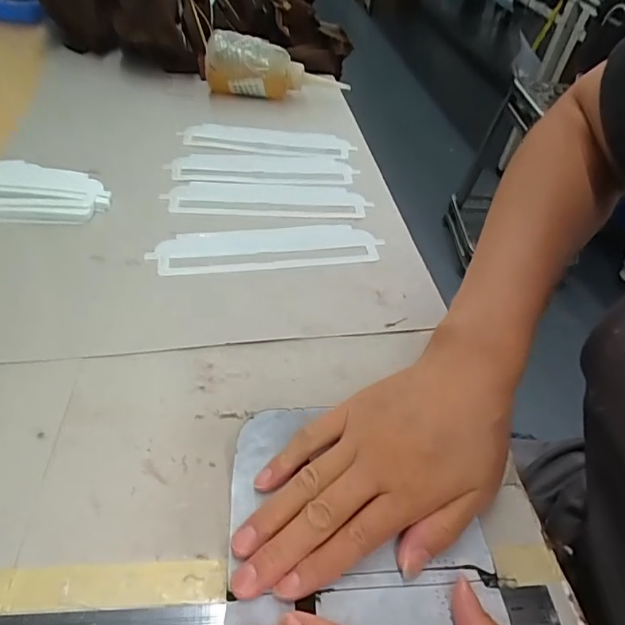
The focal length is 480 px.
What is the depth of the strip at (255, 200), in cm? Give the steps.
Edge pixels: (165, 197), (369, 204)
True span ≈ 19.2 cm
Apparent span = √((369 − 165)² + (204 − 197)²) = 204 px
Depth = focal length × true span ÷ apparent span = 480 × 19.2 ÷ 204 = 45.2 cm
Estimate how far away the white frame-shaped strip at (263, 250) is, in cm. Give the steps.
Edge pixels: (145, 257), (382, 241)
True span ≈ 19.9 cm
Apparent span = √((382 − 145)² + (257 − 241)²) = 238 px
Depth = focal length × true span ÷ apparent span = 480 × 19.9 ÷ 238 = 40.1 cm
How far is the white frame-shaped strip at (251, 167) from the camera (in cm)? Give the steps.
Edge pixels: (169, 166), (354, 171)
True span ≈ 18.9 cm
Apparent span = √((354 − 169)² + (171 − 166)²) = 185 px
Depth = focal length × true span ÷ apparent span = 480 × 18.9 ÷ 185 = 49.0 cm
